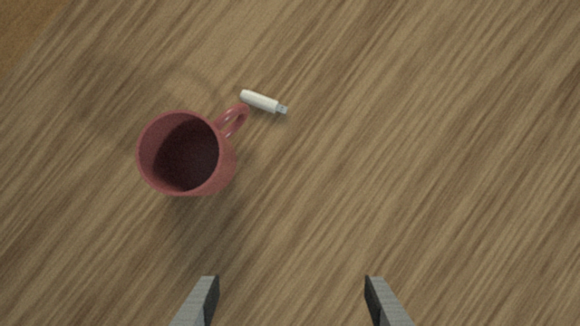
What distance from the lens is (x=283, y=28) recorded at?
39.3cm

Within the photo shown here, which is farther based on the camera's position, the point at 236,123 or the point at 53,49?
the point at 53,49

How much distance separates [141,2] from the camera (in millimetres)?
394

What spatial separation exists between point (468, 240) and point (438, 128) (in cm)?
12.6

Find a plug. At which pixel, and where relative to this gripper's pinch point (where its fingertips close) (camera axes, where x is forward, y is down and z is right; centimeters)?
(262, 101), offset (22.6, -11.8, -3.1)

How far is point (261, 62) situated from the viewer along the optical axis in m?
0.389

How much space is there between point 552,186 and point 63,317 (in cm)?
54.2

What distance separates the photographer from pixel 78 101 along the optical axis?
1.254 feet

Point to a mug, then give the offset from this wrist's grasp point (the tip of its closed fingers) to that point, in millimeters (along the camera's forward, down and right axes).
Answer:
(188, 151), offset (227, -65, -110)

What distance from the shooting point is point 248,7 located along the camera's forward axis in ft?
1.295

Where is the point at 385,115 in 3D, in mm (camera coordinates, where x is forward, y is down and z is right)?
(384, -53, 107)

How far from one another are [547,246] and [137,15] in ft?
1.709

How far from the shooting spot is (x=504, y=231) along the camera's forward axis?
373mm

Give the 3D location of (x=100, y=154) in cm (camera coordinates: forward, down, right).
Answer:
(37.7, -0.9, -20.7)

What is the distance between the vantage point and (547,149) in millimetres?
383

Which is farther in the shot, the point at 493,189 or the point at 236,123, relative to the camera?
the point at 493,189

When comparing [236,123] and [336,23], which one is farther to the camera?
[336,23]

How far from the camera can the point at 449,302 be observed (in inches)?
14.40

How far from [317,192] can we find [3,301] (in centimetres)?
34.9
